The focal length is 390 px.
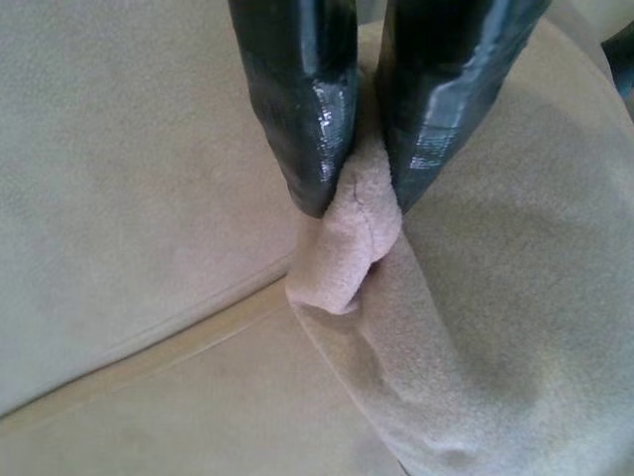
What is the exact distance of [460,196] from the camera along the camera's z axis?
0.363ft

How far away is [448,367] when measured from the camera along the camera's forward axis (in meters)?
0.098

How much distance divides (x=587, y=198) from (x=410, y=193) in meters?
0.076

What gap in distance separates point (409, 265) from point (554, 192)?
0.182ft

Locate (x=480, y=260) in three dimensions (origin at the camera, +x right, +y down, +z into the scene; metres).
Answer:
(0.046, 0.005, 0.108)

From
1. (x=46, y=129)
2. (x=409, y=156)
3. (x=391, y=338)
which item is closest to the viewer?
(x=409, y=156)

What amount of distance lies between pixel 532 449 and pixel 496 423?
0.68 inches

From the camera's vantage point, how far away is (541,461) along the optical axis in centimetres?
11.1

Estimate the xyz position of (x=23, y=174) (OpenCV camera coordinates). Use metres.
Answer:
(-0.153, -0.036, 0.205)

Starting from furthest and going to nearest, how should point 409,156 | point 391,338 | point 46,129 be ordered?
point 46,129 > point 391,338 > point 409,156

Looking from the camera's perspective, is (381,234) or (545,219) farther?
(545,219)

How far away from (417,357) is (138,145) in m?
0.168

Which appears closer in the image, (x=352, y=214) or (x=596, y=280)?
(x=352, y=214)

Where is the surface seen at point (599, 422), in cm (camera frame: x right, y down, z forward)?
(8.1, 5.1, 11.0)

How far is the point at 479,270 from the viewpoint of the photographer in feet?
0.353

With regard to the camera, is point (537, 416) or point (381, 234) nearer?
point (381, 234)

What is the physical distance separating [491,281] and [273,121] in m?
0.077

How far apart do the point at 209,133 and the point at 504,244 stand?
142 millimetres

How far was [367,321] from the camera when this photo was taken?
100 millimetres

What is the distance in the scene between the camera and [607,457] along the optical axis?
115mm

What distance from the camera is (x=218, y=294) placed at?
0.787 ft

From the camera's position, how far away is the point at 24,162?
7.96 inches

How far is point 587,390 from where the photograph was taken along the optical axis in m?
0.108
